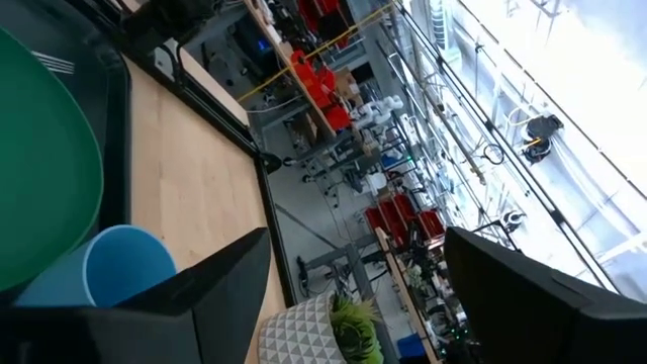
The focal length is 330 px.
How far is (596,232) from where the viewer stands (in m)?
3.465

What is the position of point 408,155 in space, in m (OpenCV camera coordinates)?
(1.207, -0.394, 4.676)

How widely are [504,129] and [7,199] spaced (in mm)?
4685

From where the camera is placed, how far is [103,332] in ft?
0.124

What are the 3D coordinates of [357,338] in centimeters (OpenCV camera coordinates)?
(4.6, 21.8, 45.6)

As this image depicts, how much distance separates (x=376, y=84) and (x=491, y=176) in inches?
81.35

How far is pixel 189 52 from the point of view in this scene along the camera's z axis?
259.0 centimetres

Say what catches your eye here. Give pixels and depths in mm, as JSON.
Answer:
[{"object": "plate", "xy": [41, 172], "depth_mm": 287}, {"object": "cup", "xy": [121, 269], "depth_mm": 261}]

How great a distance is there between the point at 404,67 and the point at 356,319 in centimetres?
492.2

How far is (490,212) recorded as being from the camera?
14.598 feet

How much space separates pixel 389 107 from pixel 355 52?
68.55 inches

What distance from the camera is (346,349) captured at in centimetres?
45.1

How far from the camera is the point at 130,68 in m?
0.502

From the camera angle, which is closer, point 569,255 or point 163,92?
point 163,92

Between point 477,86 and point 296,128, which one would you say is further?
point 477,86

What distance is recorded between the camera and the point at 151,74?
53.8 centimetres

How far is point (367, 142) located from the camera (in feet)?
11.995

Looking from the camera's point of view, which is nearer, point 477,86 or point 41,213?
point 41,213
